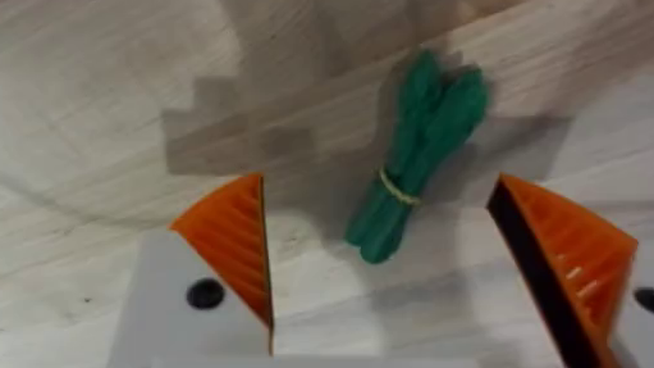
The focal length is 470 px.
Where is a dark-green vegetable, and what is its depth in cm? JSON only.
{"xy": [417, 154], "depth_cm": 21.2}
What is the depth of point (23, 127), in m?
0.223
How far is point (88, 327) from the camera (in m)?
0.298
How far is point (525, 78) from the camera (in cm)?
20.4
